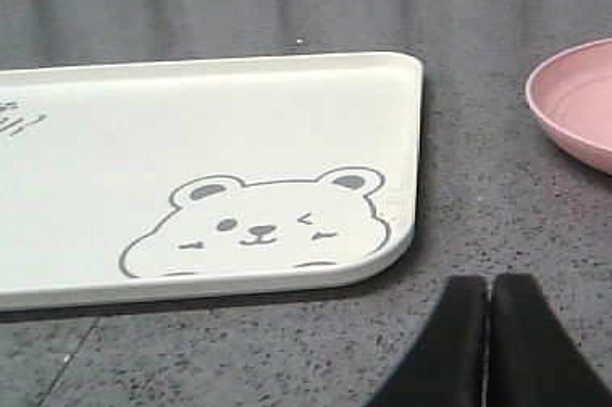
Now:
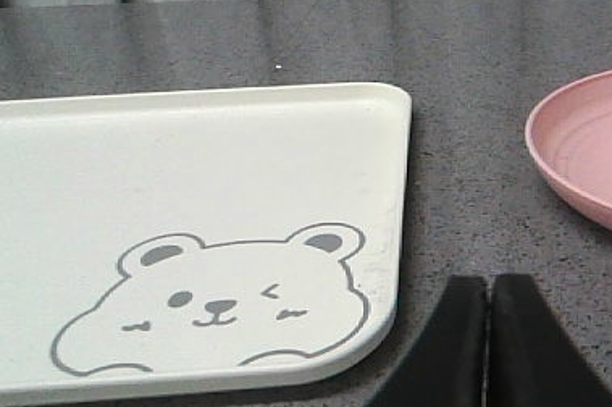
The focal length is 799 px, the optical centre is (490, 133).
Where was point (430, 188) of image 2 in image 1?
[440, 140]
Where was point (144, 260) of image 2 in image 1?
[193, 196]
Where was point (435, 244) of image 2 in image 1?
[446, 184]
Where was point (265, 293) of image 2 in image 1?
[300, 220]
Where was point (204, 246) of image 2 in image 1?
[244, 185]
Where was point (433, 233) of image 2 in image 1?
[444, 175]
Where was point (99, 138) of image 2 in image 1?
[141, 99]
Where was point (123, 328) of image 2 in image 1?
[180, 247]
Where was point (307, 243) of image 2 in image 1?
[334, 182]
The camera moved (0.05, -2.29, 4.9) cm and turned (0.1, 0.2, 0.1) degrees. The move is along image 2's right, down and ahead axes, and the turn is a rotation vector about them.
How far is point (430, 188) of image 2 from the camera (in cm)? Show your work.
Same point in image 1: (440, 140)
Lens distortion: small
With the camera's turn undone = (440, 140) rotated by (-0.1, -0.2, -0.1) degrees = (437, 141)
Disparity in y = 141 - 188 = -47 px
Pixels from centre = 141 - 133 = 8 px
Depth = (focal length × move down - pixels from centre × move ahead) / disparity = (799 × (-2.29) - 8 × 4.9) / (-47) = (-1829.71 - 39.2) / (-47) = -1868.91 / (-47) = 39.8 cm
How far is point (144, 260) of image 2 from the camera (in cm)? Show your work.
Same point in image 1: (193, 196)
Lens distortion: small
With the camera's turn undone = (193, 196) rotated by (-0.1, -0.2, -0.1) degrees = (190, 198)
Disparity in y = 198 - 260 = -62 px
Pixels from centre = 198 - 133 = 65 px
Depth = (focal length × move down - pixels from centre × move ahead) / disparity = (799 × (-2.29) - 65 × 4.9) / (-62) = (-1829.71 - 318.5) / (-62) = -2148.21 / (-62) = 34.6 cm
